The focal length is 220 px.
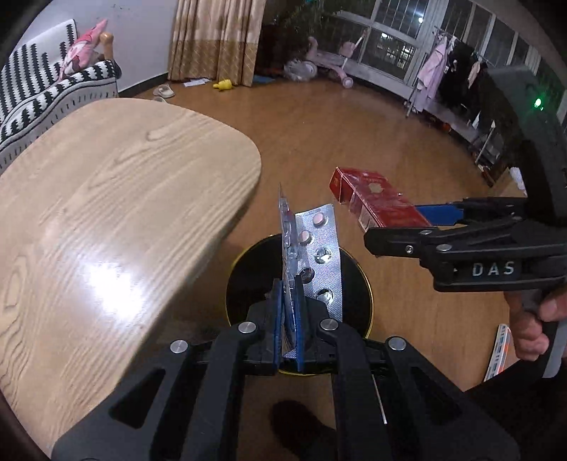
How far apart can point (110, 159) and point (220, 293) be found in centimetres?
45.6

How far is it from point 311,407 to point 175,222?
54.6cm

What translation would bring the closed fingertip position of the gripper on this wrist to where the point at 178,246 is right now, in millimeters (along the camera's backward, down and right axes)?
(-2, -24, -70)

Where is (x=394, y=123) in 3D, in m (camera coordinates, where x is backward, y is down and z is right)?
(-1.666, -0.994, 1.031)

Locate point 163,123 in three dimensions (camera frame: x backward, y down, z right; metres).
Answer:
(-0.222, -0.137, -0.153)

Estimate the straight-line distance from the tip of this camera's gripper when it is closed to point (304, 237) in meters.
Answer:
0.036

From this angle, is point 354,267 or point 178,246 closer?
point 178,246

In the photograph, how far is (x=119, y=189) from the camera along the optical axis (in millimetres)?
150

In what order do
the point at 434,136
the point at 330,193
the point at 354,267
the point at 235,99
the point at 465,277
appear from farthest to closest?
the point at 434,136 → the point at 235,99 → the point at 330,193 → the point at 354,267 → the point at 465,277

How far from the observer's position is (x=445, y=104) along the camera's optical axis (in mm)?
1847

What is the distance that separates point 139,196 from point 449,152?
2.521 m

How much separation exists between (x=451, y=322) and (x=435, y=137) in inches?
83.66

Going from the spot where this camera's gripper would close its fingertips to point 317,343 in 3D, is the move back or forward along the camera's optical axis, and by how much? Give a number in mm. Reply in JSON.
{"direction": "back", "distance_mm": 58}

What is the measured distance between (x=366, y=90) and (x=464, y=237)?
3018 millimetres

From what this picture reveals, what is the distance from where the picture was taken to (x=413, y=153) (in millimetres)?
1346

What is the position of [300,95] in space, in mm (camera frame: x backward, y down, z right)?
(-1579, -1140, 139)

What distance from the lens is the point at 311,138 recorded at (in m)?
1.128

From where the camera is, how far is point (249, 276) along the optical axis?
37.5 cm

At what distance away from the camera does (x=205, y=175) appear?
17.6cm

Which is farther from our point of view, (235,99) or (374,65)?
(374,65)

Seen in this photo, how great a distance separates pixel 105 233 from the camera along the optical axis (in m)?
0.124

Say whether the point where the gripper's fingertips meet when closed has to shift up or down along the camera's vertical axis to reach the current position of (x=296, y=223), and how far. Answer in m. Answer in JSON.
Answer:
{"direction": "up", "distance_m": 0.040}

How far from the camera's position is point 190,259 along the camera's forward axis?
0.426 ft

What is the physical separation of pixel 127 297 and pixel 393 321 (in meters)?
0.694

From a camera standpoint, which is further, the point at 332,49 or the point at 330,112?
the point at 332,49

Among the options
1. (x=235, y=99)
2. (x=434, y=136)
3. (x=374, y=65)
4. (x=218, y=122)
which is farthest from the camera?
(x=374, y=65)

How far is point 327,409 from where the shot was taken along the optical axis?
1.355 feet
